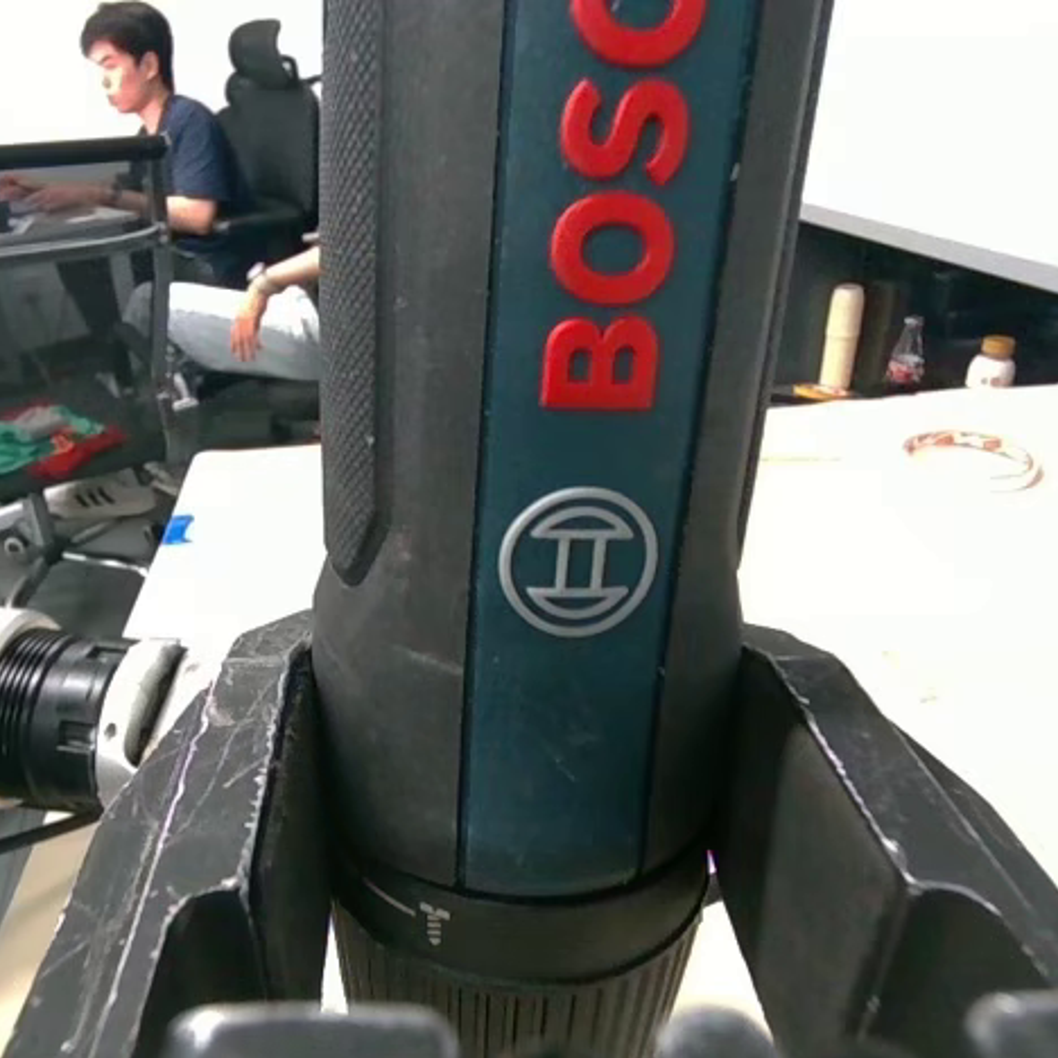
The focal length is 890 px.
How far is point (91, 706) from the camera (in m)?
0.278
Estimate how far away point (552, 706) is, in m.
0.068
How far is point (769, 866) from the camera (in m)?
0.073
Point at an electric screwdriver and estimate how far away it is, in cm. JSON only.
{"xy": [561, 181], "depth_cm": 5.8}
